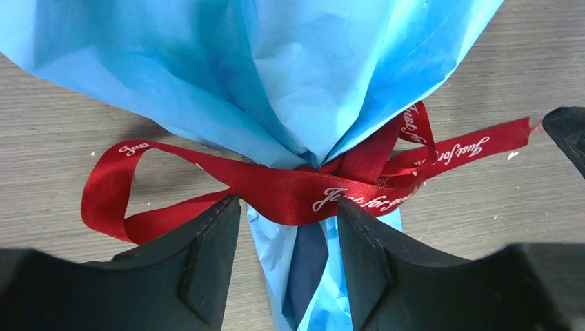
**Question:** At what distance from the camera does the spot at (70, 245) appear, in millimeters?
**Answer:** About 199 millimeters from the camera.

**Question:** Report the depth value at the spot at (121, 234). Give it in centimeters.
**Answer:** Maybe 17 centimeters.

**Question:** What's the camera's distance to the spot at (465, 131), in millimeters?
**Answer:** About 231 millimeters.

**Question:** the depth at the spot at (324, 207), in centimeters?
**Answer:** The spot at (324, 207) sits about 14 centimeters away.

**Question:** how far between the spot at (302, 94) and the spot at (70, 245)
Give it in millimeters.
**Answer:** The distance is about 194 millimeters.

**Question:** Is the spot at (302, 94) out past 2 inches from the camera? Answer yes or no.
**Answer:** yes

